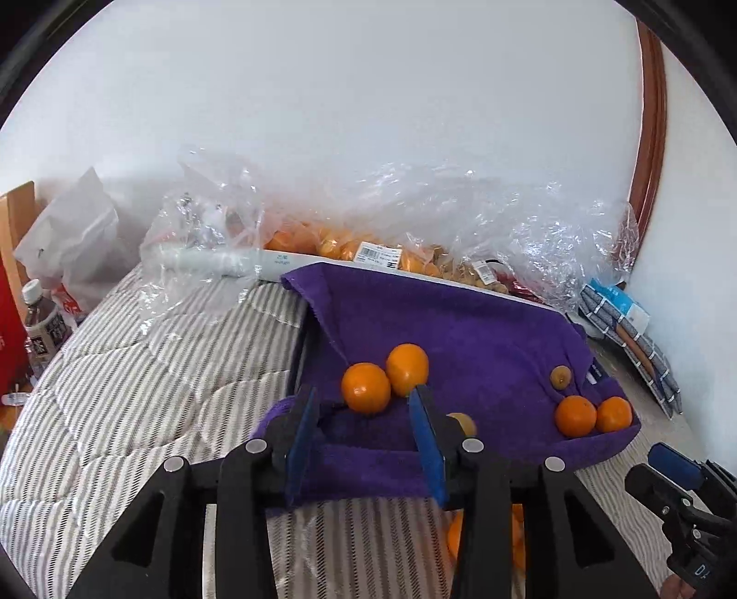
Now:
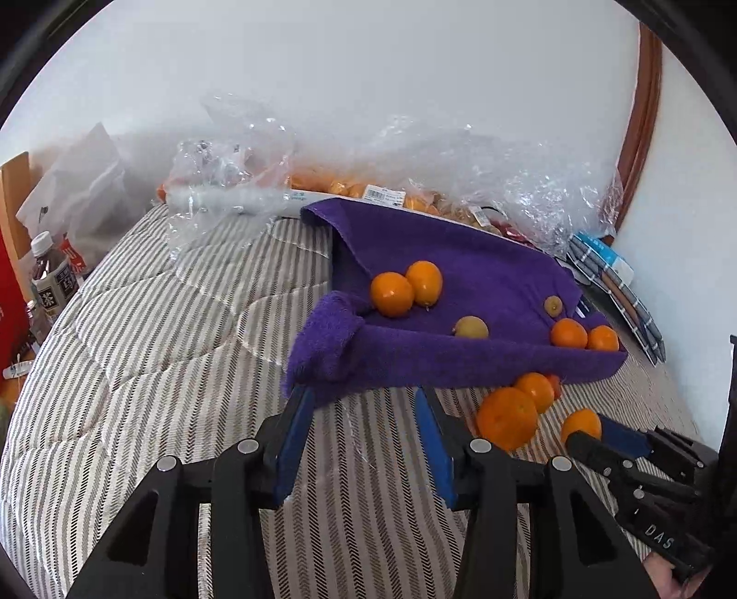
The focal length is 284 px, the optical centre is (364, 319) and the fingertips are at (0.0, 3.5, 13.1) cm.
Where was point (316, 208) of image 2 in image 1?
[293, 278]
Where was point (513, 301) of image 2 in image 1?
[515, 374]
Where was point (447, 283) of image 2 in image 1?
[437, 363]
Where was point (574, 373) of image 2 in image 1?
[578, 462]
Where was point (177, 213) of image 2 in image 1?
[150, 281]
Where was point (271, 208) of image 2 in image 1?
[252, 274]
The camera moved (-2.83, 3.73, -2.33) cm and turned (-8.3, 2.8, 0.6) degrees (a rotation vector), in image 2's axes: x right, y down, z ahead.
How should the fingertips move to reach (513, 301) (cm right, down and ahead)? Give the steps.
Match in image 1: (515, 374)
Lens distortion: too large to triangulate
Estimated depth ≈ 28.0 cm
Right of the camera ≈ 16.4 cm
Down from the camera ≈ -2.0 cm
Offset = (right, down, depth) - fingertips = (16.4, -2.0, 28.0) - (0.0, 3.5, 13.1) = (16.4, -5.5, 14.9) cm
Between the fingers? no
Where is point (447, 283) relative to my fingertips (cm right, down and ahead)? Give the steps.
Match in image 1: (437, 363)
Lens distortion: too large to triangulate
Estimated depth ≈ 27.1 cm
Right of the camera ≈ 8.2 cm
Down from the camera ≈ -3.6 cm
Offset = (right, down, depth) - fingertips = (8.2, -3.6, 27.1) - (0.0, 3.5, 13.1) = (8.2, -7.1, 14.0) cm
Between the fingers? no
